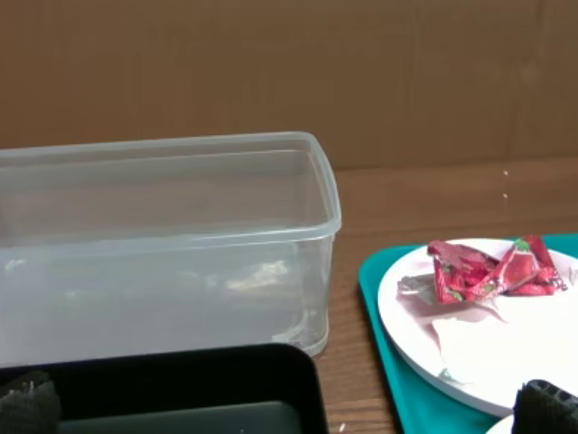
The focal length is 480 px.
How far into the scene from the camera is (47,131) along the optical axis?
57.7 centimetres

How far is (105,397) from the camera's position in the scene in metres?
0.28

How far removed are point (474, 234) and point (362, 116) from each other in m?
0.21

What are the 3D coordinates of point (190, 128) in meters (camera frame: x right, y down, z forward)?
(-0.120, -0.107, 0.586)

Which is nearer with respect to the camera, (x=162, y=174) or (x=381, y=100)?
(x=162, y=174)

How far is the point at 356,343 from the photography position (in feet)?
1.13

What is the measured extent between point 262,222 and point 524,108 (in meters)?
0.37

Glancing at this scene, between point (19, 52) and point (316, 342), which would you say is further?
point (19, 52)

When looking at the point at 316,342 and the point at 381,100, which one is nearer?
the point at 316,342

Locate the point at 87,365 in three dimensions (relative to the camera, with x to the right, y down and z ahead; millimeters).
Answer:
(-117, 87, 275)

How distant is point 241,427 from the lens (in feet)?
0.92

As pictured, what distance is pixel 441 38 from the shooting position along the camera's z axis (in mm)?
553

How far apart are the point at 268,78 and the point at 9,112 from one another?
309 millimetres

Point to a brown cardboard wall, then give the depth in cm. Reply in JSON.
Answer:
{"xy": [256, 52], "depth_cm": 54.8}

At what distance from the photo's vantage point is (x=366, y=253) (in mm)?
447

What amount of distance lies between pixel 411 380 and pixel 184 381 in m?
0.14

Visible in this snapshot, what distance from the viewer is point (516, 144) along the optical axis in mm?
623

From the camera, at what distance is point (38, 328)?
31.5cm
